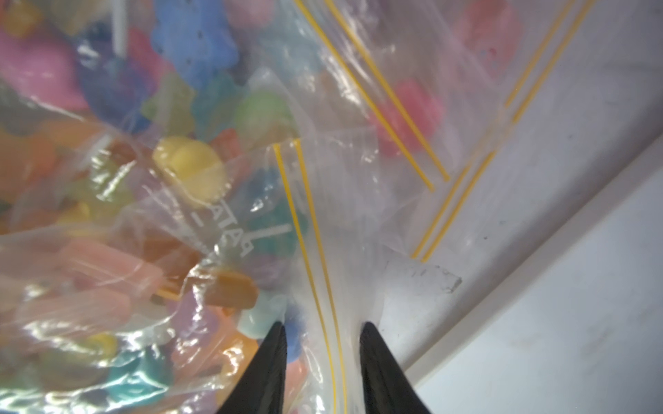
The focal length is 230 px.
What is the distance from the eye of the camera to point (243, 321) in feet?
0.296

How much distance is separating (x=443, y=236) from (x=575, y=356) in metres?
0.107

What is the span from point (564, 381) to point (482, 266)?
9.4cm

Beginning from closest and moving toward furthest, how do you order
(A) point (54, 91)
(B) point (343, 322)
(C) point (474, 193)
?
(A) point (54, 91) < (C) point (474, 193) < (B) point (343, 322)

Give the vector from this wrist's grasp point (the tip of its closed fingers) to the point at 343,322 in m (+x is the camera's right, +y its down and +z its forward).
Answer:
(0.008, 0.004, 0.018)

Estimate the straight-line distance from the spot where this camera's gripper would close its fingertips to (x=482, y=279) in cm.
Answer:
7.6

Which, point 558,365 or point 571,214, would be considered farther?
point 558,365

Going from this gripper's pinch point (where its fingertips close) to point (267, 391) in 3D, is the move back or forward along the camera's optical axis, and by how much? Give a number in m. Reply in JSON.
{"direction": "back", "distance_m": 0.031}

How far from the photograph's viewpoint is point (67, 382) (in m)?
0.082

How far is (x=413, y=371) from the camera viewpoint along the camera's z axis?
0.126 meters

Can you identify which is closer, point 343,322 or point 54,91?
point 54,91

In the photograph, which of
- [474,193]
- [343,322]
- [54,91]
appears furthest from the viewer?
[343,322]

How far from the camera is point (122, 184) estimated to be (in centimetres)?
7.0

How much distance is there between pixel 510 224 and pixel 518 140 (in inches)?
1.32

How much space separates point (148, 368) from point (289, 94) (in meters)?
0.107

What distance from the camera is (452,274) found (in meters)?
0.107

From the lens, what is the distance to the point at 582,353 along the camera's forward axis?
0.123 m

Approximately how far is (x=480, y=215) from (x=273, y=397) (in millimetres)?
99

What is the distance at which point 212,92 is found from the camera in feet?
0.216

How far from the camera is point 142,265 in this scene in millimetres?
78

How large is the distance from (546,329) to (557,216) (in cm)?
5.9

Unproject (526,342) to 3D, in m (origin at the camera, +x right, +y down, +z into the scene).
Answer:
(0.103, 0.067, 0.120)

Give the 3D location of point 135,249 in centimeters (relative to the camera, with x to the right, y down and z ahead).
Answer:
(-6.3, 1.4, 7.6)

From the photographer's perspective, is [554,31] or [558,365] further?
[558,365]

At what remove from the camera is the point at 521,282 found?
107 mm

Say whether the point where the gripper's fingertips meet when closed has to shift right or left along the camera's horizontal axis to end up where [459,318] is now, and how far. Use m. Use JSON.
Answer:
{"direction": "right", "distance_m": 0.066}

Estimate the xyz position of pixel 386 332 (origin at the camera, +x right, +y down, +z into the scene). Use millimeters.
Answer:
(31, 62, 119)
